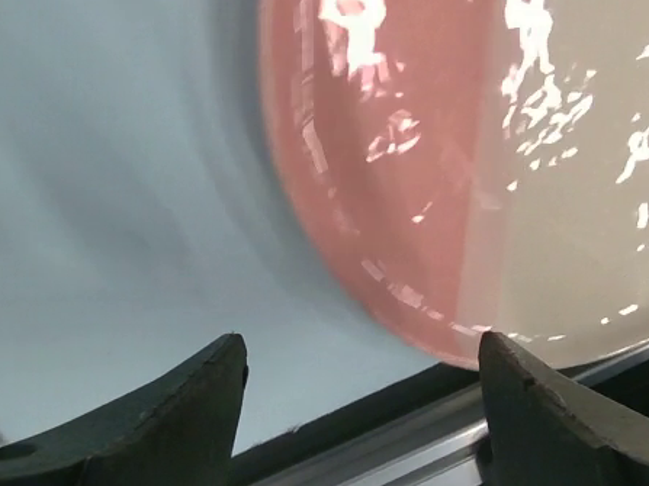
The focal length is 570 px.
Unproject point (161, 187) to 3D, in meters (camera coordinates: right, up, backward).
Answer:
(-0.041, 0.014, -0.149)

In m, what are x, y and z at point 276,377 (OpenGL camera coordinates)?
(-0.015, -0.044, -0.186)

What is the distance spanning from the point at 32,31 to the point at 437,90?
0.310 ft

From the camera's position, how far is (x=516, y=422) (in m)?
0.113

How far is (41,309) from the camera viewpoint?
15.9 cm

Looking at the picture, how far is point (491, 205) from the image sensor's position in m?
0.168

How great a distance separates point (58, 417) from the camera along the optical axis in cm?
17.9

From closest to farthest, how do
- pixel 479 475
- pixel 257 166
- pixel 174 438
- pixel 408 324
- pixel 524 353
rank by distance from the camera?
pixel 174 438, pixel 524 353, pixel 257 166, pixel 408 324, pixel 479 475

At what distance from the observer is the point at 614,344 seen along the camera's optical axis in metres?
0.211

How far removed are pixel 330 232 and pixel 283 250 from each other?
0.55 inches

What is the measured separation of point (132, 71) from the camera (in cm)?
13.5

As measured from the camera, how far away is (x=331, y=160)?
15.2 cm

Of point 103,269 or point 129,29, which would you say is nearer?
point 129,29

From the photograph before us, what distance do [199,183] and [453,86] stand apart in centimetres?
7.1

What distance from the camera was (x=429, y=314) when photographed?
0.592 ft

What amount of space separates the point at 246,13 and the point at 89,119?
0.145 feet

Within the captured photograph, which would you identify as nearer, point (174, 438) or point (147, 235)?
point (174, 438)

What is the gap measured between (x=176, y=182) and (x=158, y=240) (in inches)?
0.71

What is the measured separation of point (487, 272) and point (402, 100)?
0.208 ft

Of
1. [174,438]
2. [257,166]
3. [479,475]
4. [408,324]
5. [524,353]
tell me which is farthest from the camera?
[479,475]

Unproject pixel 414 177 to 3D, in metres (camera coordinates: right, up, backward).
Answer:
(0.026, 0.019, -0.160)

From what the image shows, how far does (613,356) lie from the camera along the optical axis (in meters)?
0.226
